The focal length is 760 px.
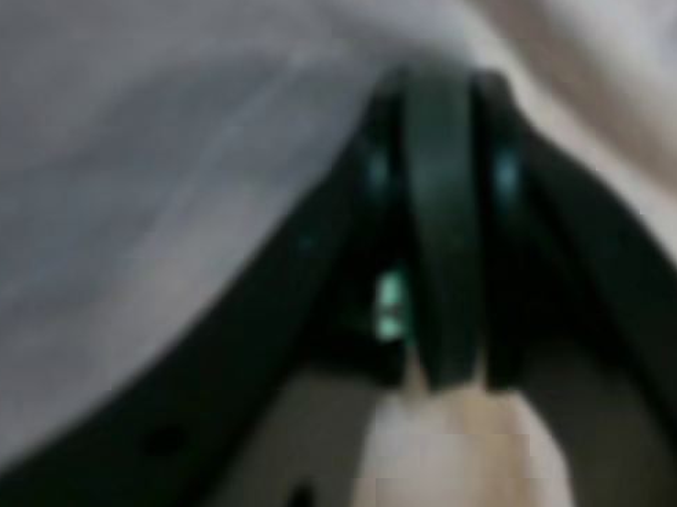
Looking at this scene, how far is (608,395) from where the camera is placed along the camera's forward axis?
0.07 m

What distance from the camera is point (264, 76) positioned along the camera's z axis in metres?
0.11

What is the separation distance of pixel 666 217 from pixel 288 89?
0.234 feet

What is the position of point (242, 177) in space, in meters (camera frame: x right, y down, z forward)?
(-0.014, -0.012, 0.118)

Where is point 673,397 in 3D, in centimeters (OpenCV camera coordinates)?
(2.7, 1.2, 5.9)

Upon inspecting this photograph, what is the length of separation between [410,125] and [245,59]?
0.103 ft

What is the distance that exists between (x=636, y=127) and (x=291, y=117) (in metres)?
0.06

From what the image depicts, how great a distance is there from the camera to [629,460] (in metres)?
0.07

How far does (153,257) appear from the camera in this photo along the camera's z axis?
0.12 m

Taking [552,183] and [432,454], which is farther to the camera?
[432,454]

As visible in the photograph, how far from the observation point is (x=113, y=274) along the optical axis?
0.12 meters

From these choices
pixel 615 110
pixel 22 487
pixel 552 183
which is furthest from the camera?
pixel 615 110

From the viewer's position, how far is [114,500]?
5.7cm

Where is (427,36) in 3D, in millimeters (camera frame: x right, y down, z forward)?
(14, -34, 116)

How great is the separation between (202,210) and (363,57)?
0.03 metres

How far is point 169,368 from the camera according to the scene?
0.07 metres

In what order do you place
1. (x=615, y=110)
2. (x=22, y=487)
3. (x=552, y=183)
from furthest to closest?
(x=615, y=110), (x=552, y=183), (x=22, y=487)

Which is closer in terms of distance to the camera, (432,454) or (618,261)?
(618,261)

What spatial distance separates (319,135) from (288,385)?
58 mm

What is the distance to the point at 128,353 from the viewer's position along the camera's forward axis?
0.12 metres

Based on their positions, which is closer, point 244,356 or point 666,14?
point 244,356

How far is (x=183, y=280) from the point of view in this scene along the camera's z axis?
0.12 meters
